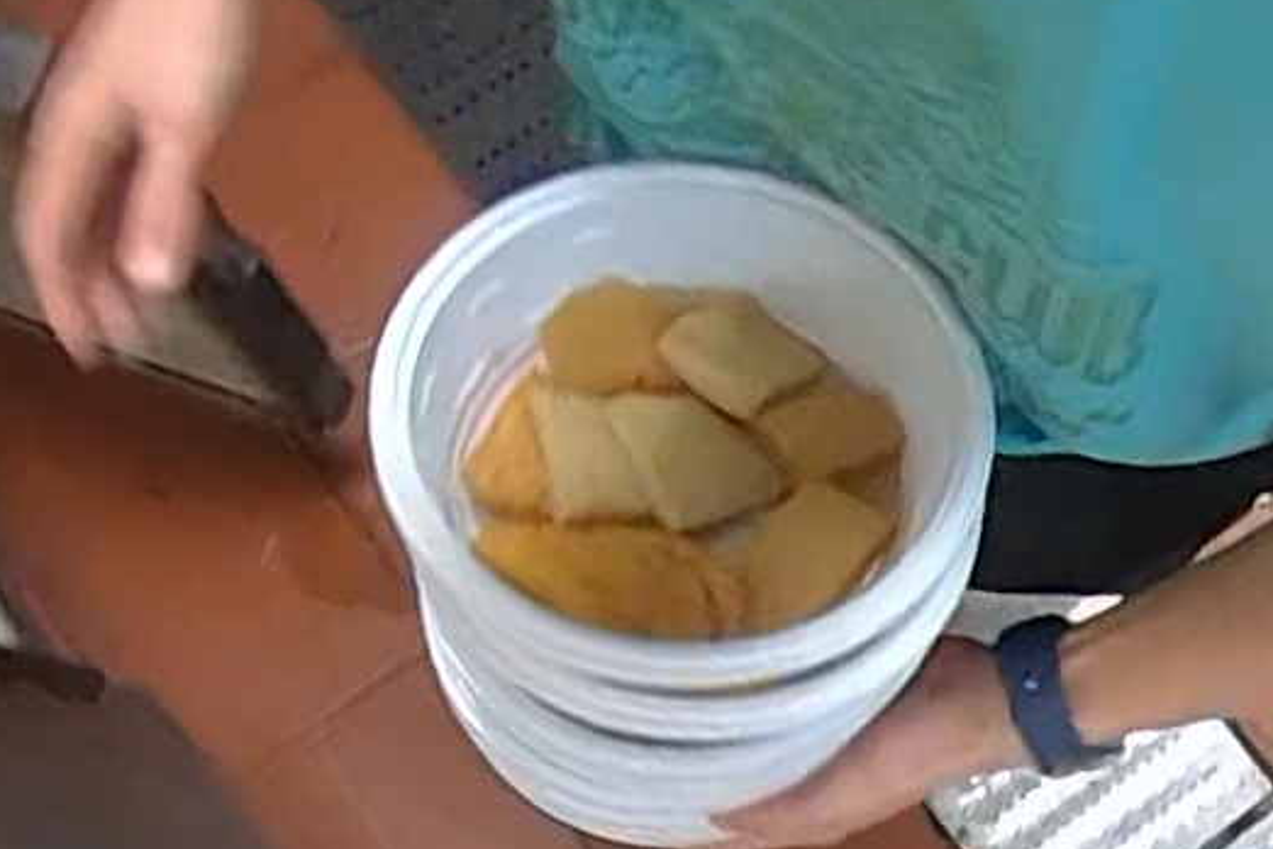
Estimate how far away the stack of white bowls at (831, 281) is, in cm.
47.1
